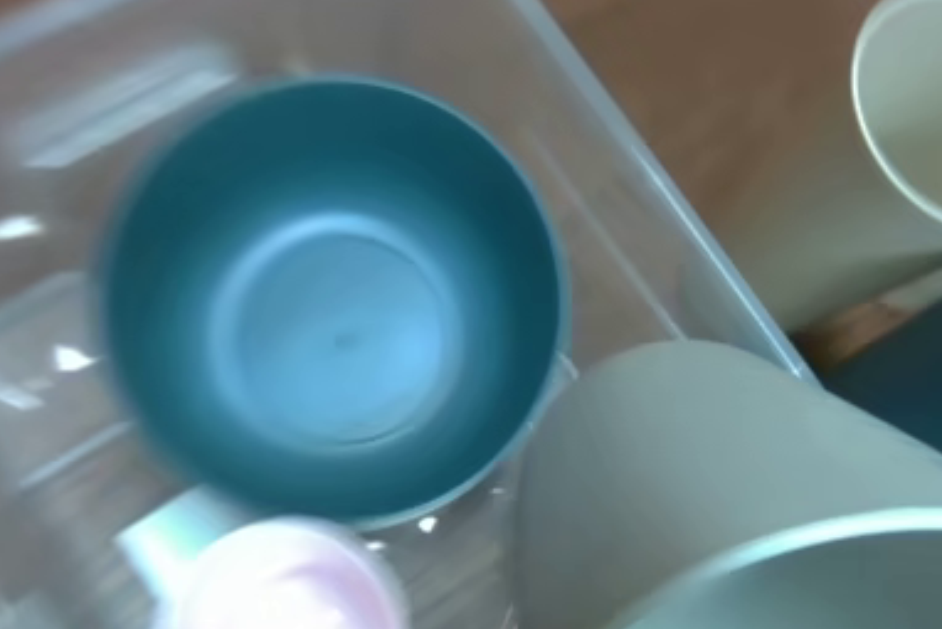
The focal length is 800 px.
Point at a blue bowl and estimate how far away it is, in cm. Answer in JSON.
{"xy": [336, 287], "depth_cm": 34.5}
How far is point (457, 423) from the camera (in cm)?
34.0
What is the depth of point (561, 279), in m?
0.299
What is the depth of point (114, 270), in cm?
27.8
